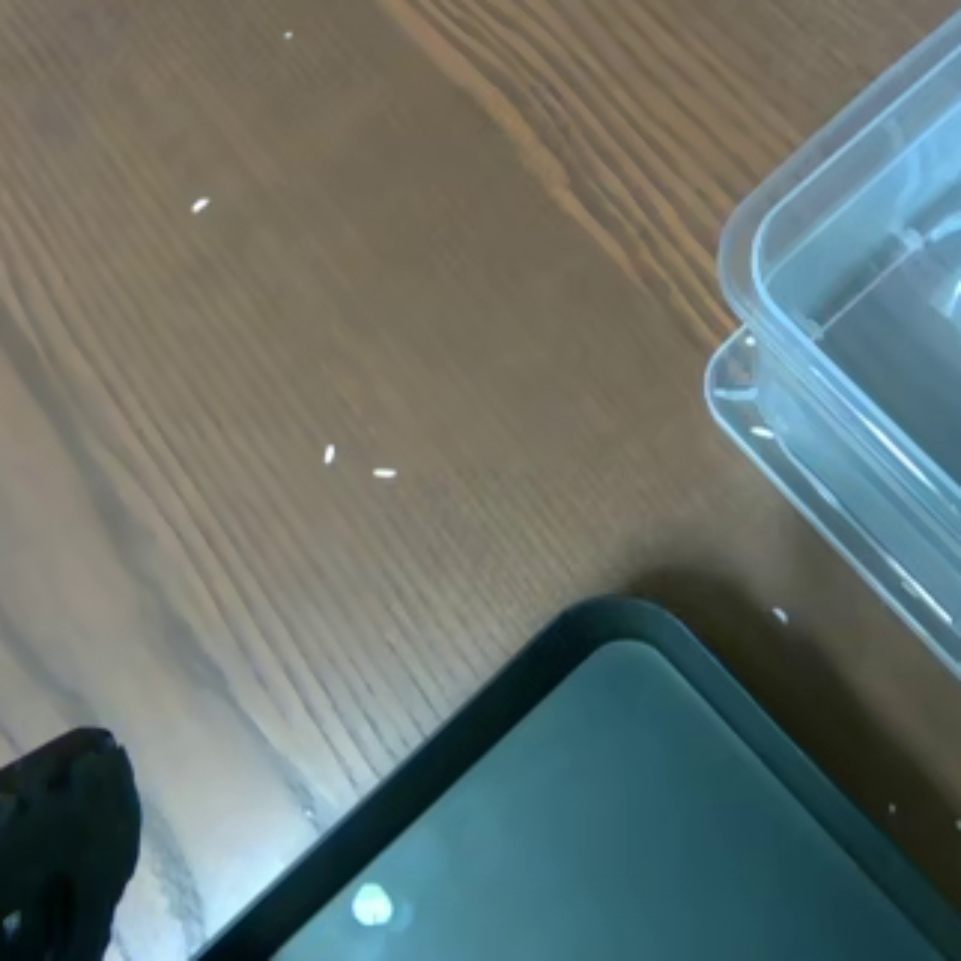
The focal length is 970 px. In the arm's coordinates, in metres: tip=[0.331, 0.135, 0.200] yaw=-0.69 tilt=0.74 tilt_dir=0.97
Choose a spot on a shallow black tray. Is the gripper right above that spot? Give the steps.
Shallow black tray: at (631, 837)
Where the gripper would land: (625, 737)
Gap right in the picture ≈ 0.002 m
Gap up in the picture ≈ -0.029 m
Picture right, in the arm's axes = (cos(yaw), sin(yaw)) = (cos(-0.69), sin(-0.69)) = (0.771, -0.637)
Picture up, in the arm's axes = (-sin(yaw), cos(yaw)) = (0.637, 0.771)
Move = gap right × picture right + gap up × picture up = 0.002 × (0.771, -0.637) + (-0.029) × (0.637, 0.771) = (-0.017, -0.024) m
New position = tip + move = (0.331, 0.135) + (-0.017, -0.024) = (0.314, 0.111) m
Distance to move = √((-0.017)² + (-0.024)²) = 0.029 m
Lined up (within 0.02 m)? 0.029 ≥ 0.02, so no
